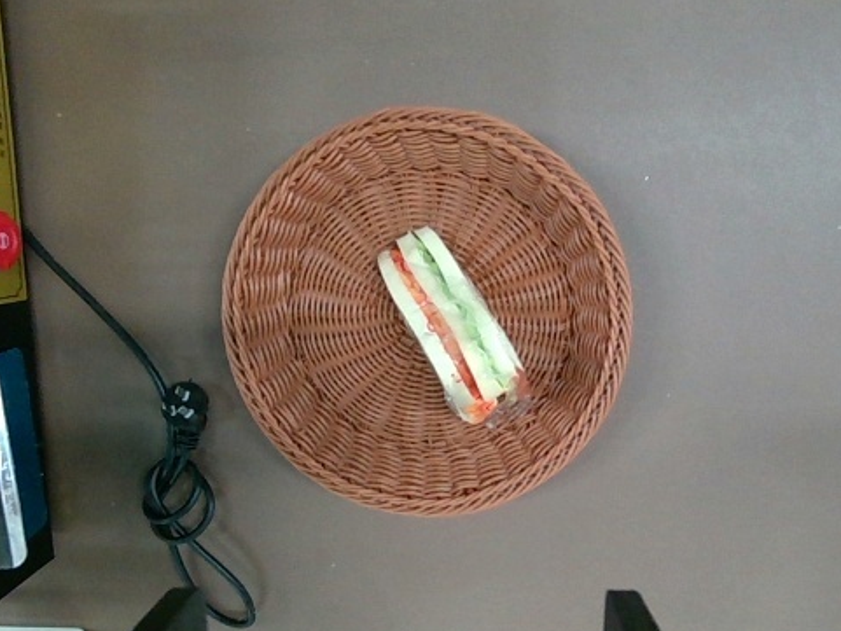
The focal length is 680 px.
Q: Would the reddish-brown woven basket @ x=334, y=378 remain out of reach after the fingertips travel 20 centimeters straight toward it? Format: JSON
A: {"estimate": true}
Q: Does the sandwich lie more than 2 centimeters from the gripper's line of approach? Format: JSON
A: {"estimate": true}
